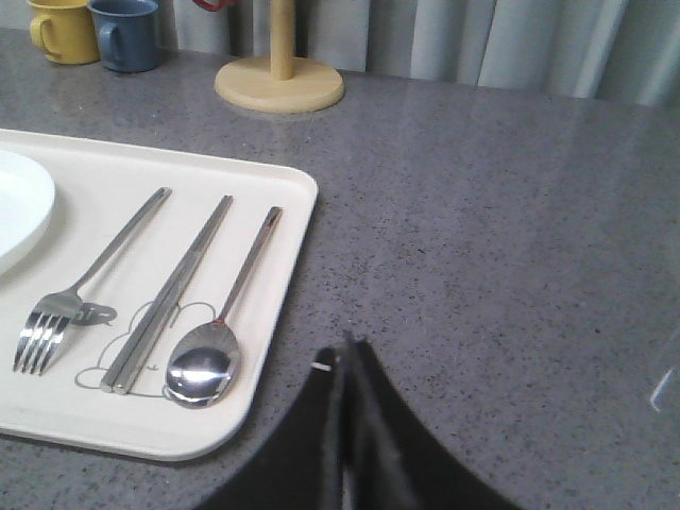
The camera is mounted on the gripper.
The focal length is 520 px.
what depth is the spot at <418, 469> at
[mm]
About 69 mm

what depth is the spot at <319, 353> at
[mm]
About 301 mm

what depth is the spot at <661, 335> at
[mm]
About 338 mm

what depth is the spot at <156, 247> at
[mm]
About 371 mm

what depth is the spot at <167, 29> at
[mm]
About 692 mm

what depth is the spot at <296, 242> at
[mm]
About 370 mm

